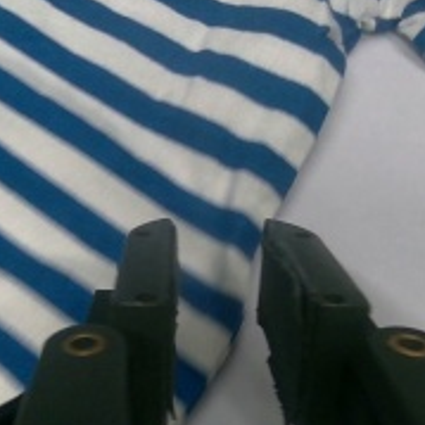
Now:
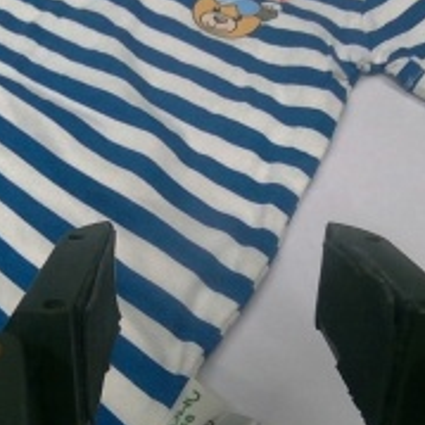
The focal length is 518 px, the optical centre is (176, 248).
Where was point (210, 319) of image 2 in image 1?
out of view
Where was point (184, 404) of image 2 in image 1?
out of view
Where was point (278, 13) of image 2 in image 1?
out of view
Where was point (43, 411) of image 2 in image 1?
on the gripper
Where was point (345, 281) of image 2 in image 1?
on the gripper
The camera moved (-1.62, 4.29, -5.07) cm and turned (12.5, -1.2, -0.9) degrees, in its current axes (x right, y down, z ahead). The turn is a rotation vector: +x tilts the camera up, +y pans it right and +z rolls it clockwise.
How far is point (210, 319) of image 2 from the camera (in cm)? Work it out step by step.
In image 1: out of view, so can't triangulate
Depth ≈ 15.0 cm
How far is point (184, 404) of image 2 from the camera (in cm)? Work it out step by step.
In image 1: out of view, so can't triangulate
Depth ≈ 13.2 cm
